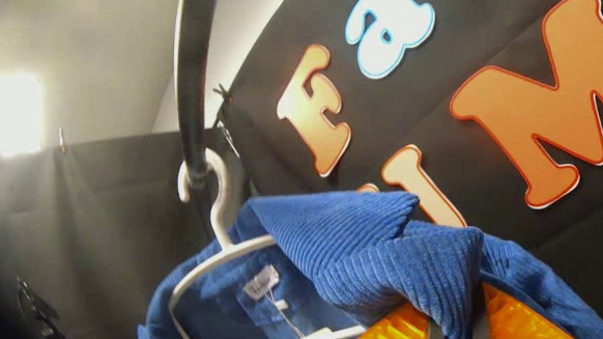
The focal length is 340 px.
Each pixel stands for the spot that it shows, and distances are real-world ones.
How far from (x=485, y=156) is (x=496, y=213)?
0.466ft

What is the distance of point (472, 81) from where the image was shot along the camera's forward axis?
57.0 cm

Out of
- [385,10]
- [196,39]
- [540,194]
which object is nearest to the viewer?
[196,39]

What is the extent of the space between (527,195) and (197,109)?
60.2cm

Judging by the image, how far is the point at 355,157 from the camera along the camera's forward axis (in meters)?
0.840

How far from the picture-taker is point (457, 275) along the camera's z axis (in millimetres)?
115

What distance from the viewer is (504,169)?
22.02 inches

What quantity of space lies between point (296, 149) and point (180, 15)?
0.847 m

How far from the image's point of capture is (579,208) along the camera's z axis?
1.492 feet

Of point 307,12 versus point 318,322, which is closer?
point 318,322

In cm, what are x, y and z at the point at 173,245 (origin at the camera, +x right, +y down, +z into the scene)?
(-49.8, 30.3, 113.5)

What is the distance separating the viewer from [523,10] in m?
0.453

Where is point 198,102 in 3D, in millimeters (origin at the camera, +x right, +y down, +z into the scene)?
(-74, -48, 218)

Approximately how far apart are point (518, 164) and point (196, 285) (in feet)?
1.923

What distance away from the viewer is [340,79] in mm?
844

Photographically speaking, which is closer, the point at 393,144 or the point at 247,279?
the point at 247,279

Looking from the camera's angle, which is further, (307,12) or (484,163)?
(307,12)

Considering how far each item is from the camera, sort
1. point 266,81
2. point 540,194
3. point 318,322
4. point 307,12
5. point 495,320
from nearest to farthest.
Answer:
point 495,320 < point 318,322 < point 540,194 < point 307,12 < point 266,81

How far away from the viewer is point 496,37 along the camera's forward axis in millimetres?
511

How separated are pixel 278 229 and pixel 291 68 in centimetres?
87.5

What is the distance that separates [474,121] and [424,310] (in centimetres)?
58.8

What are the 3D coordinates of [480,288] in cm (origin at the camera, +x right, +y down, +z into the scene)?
(7.1, 6.1, 12.0)

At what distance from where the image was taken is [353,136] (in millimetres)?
835
